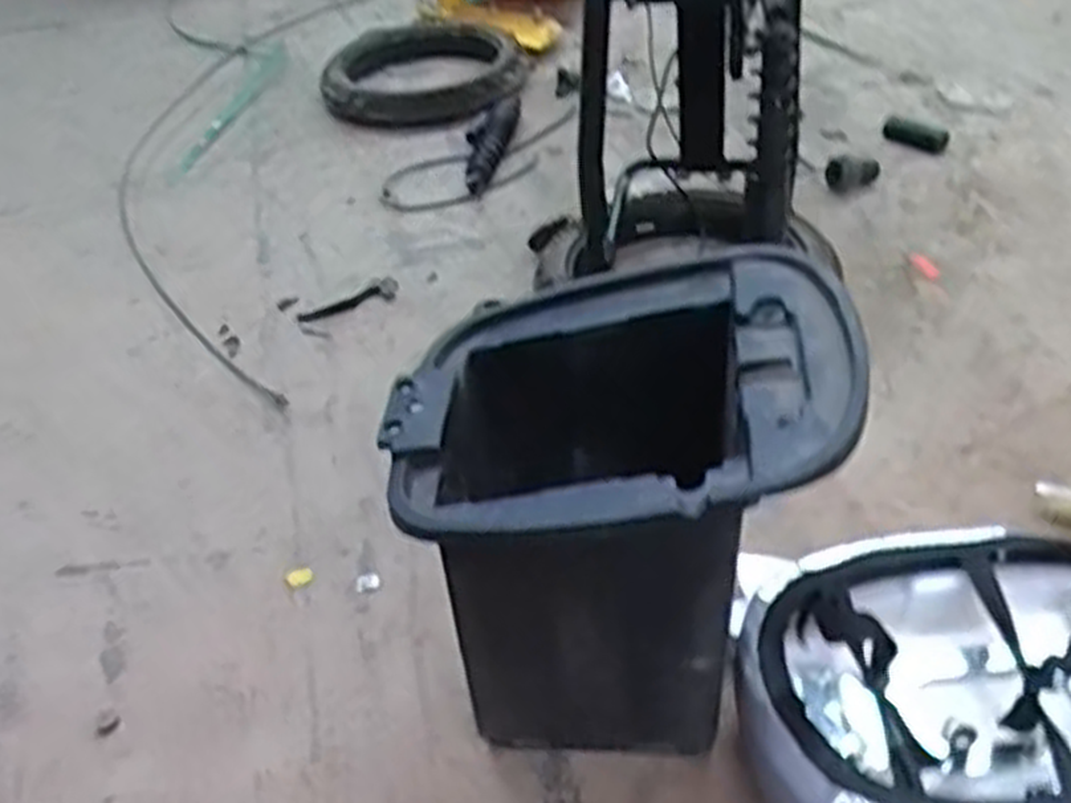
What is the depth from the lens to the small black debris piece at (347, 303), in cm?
132.0
